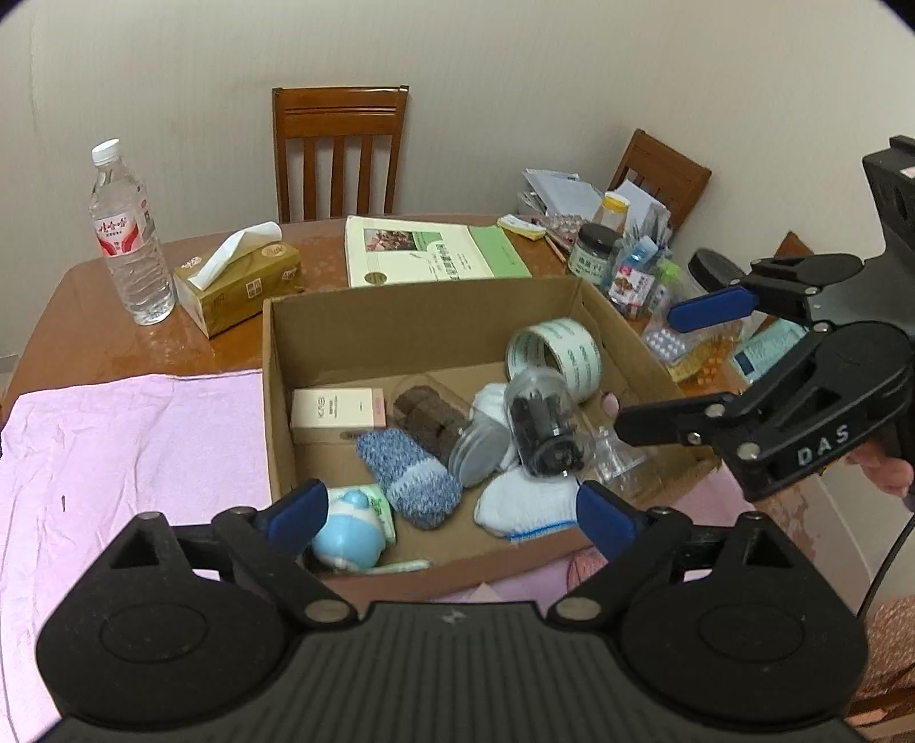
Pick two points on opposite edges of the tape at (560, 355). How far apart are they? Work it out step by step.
Real span ≈ 8.9 cm
Opposite edges: (511, 338), (602, 371)
Apparent span = √((602 - 511)² + (371 - 338)²) = 97 px
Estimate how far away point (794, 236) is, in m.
0.81
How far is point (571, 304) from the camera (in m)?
0.41
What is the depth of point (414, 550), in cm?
29.5
